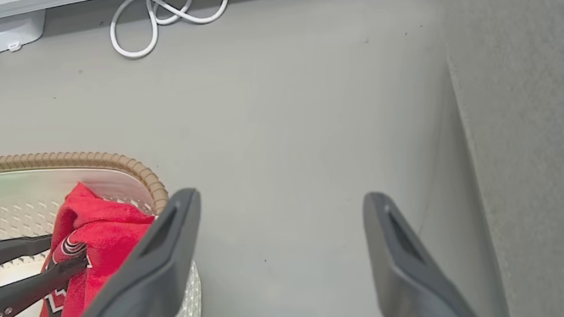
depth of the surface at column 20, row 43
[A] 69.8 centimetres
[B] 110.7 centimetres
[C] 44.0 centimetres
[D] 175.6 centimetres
[A]
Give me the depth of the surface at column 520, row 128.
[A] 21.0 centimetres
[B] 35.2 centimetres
[A]
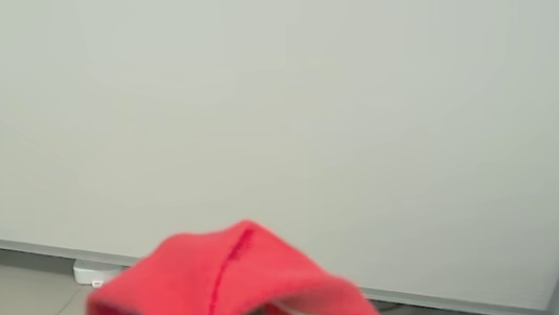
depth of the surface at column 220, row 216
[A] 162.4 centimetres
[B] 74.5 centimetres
[B]
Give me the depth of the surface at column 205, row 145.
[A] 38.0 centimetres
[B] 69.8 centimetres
[B]
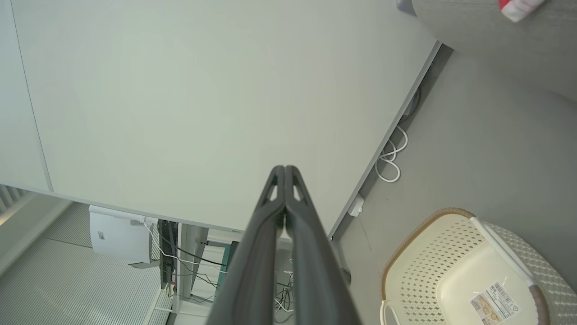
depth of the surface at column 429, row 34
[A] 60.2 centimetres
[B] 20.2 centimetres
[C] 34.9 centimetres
[A]
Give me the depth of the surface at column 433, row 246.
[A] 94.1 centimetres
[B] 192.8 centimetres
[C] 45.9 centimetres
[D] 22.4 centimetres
[C]
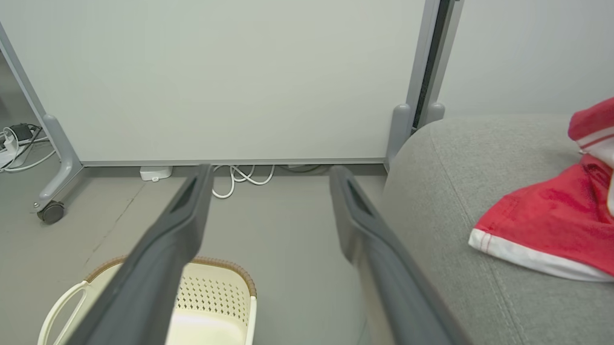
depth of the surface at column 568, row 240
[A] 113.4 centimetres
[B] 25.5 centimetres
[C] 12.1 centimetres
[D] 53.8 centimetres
[B]
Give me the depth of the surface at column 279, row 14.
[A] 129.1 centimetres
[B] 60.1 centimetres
[B]
